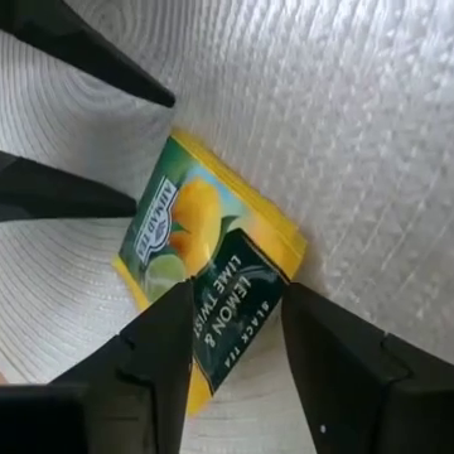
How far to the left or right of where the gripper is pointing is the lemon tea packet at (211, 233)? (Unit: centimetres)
0.9 cm to the left

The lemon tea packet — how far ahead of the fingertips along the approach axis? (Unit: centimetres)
3.2 cm

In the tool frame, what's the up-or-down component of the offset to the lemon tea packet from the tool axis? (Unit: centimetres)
0.6 cm up

